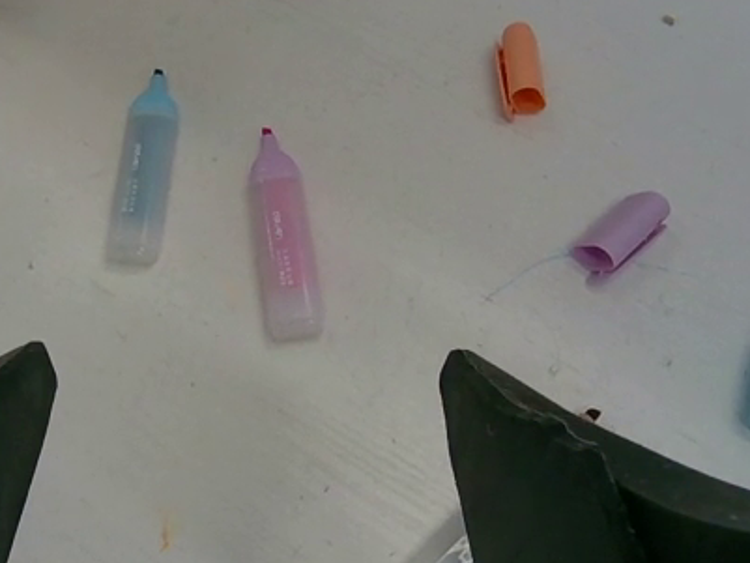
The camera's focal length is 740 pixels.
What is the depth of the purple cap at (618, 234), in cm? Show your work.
True size ≈ 4.2 cm
Edge pixels: (584, 264), (662, 197)
Size in the image = √((662 - 584)² + (264 - 197)²) = 103 px
Depth = focal length · true size / size in the image = 740 · 4.2 / 103 = 30.2 cm
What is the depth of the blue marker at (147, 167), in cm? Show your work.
True size ≈ 2.2 cm
Edge pixels: (123, 163), (171, 171)
Size in the image = √((171 - 123)² + (171 - 163)²) = 49 px
Depth = focal length · true size / size in the image = 740 · 2.2 / 49 = 33.2 cm
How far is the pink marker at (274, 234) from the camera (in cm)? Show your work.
True size ≈ 2.4 cm
Edge pixels: (256, 237), (310, 230)
Size in the image = √((310 - 256)² + (237 - 230)²) = 54 px
Depth = focal length · true size / size in the image = 740 · 2.4 / 54 = 32.9 cm
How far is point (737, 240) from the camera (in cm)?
32.0
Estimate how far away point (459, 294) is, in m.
0.32
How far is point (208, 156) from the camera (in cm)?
35.4
